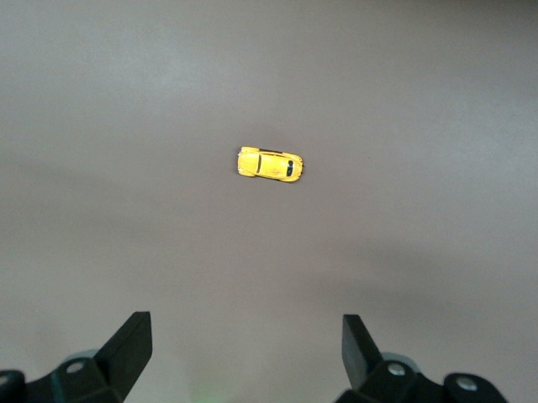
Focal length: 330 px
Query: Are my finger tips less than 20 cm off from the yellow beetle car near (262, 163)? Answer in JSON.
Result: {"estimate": false}
